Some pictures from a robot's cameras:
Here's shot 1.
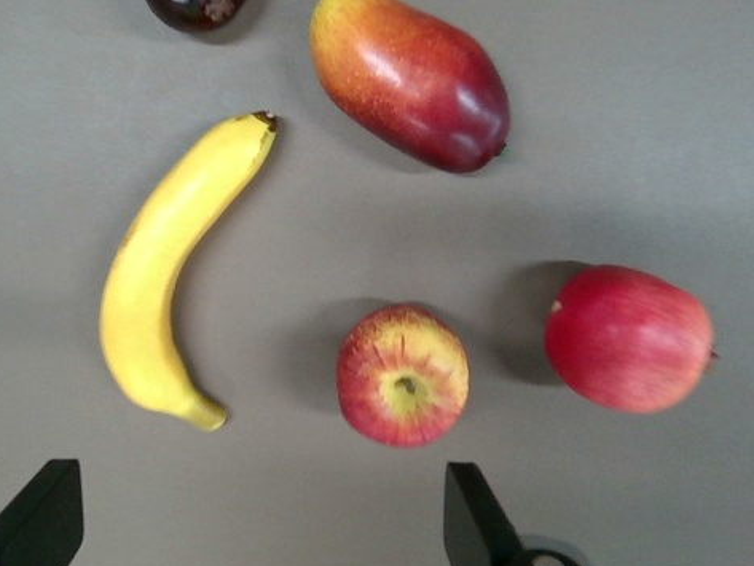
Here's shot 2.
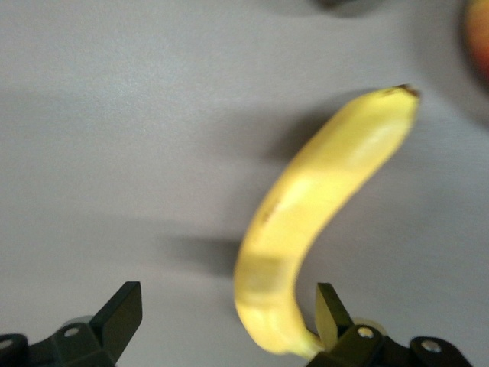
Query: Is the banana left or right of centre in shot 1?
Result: left
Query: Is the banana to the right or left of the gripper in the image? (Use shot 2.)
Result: right
